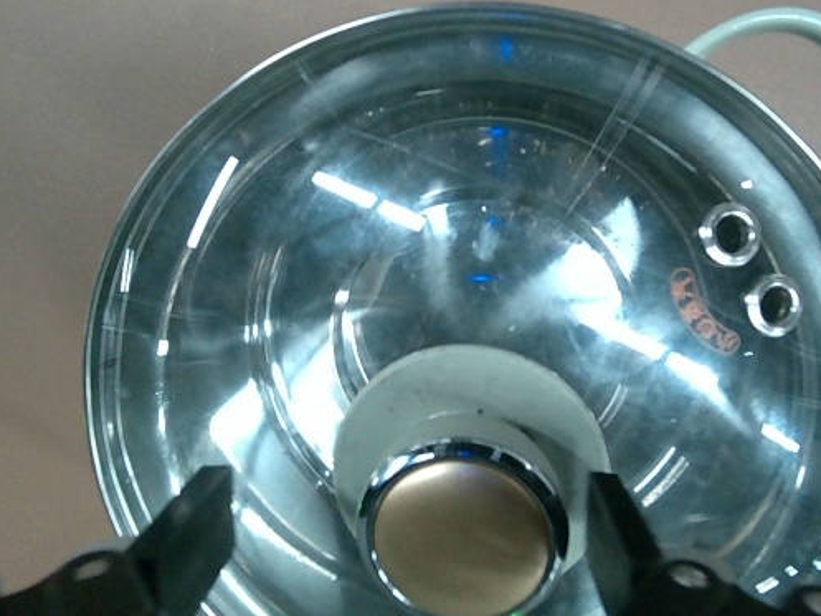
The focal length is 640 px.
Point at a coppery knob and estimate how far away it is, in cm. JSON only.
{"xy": [468, 534], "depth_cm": 14.3}
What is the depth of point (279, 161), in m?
0.193
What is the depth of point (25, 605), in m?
0.103
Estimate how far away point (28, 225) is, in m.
0.333
